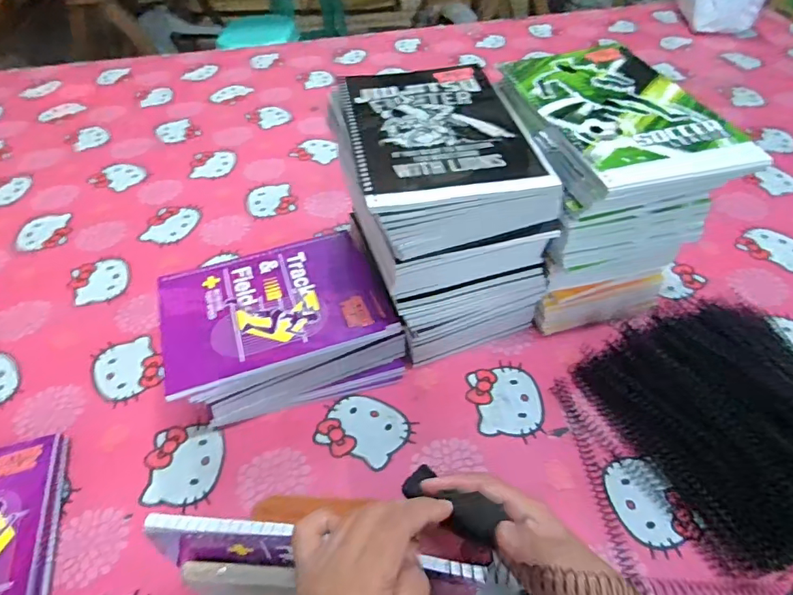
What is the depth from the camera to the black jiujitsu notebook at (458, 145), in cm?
43.1
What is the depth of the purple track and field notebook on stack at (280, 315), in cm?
48.5
